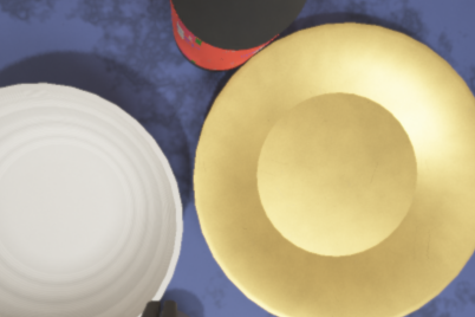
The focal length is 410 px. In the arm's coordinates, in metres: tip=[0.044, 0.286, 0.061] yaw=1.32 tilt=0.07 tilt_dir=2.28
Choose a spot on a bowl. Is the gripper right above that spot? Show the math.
Bowl: at (37, 224)
Spot straight below the gripper: (171, 217)
Offset right in the image ~ -0.077 m
Offset up in the image ~ -0.009 m
Image right, in the arm's axes = (cos(yaw), sin(yaw)) = (cos(1.32), sin(1.32)) = (0.248, 0.969)
Image up, in the arm's axes = (-sin(yaw), cos(yaw)) = (-0.969, 0.248)
Move = offset right * image right + offset up * image up = -0.077 * (0.248, 0.969) + (-0.009) * (-0.969, 0.248) = (-0.010, -0.077) m
Target = tip + move = (0.044, 0.286) + (-0.010, -0.077) = (0.034, 0.209) m
Distance to move = sqrt((-0.010)**2 + (-0.077)**2) = 0.078 m
Lined up (within 0.02 m)? 0.078 >= 0.02, so no
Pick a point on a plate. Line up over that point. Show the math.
Plate: at (344, 176)
Spot straight below the gripper: (171, 217)
Offset right in the image ~ 0.104 m
Offset up in the image ~ 0.016 m
Image right, in the arm's axes = (cos(yaw), sin(yaw)) = (cos(1.32), sin(1.32)) = (0.248, 0.969)
Image up, in the arm's axes = (-sin(yaw), cos(yaw)) = (-0.969, 0.248)
Move = offset right * image right + offset up * image up = 0.104 * (0.248, 0.969) + 0.016 * (-0.969, 0.248) = (0.010, 0.105) m
Target = tip + move = (0.044, 0.286) + (0.010, 0.105) = (0.054, 0.391) m
Distance to move = sqrt(0.010**2 + 0.105**2) = 0.105 m
Lined up to begin with (within 0.02 m)? 0.105 >= 0.02, so no
